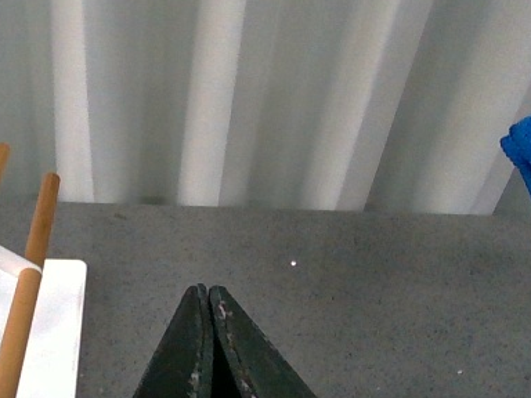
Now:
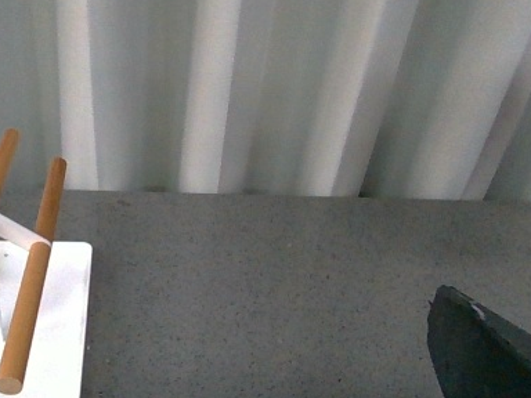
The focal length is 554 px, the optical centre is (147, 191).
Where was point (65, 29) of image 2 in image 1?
[60, 35]
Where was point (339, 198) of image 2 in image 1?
[344, 212]
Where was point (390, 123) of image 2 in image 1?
[398, 135]
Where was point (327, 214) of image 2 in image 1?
[331, 229]
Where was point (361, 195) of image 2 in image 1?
[367, 208]
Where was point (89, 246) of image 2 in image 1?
[83, 264]
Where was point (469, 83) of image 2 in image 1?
[481, 94]
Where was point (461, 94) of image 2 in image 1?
[472, 106]
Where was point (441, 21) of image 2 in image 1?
[454, 30]
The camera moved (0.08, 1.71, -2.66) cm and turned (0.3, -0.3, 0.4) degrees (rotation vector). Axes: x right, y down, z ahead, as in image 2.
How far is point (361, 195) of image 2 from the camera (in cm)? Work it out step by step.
Same point in image 1: (367, 208)
Lens distortion: small
Corrected for the turn = (367, 208) rotated by (-0.3, 0.3, -0.4) degrees = (371, 209)
Disparity in y = 209 - 195 = 14 px
Pixels from centre = 209 - 191 = 18 px
Depth = (focal length * move down - pixels from centre * move ahead) / disparity = (554 * 1.71 - 18 * (-2.66)) / 14 = (947.34 - (-47.88)) / 14 = 995.22 / 14 = 71.1 cm
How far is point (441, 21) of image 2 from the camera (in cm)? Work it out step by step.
Same point in image 1: (454, 30)
Lens distortion: small
Corrected for the turn = (454, 30) rotated by (-0.3, 0.3, -0.4) degrees = (456, 31)
Disparity in x = 456 - 441 = 15 px
Pixels from centre = 456 - 147 = 309 px
Depth = (focal length * move right - pixels from centre * move ahead) / disparity = (554 * 0.08 - 309 * (-2.66)) / 15 = (44.32 - (-821.94)) / 15 = 866.26 / 15 = 57.8 cm
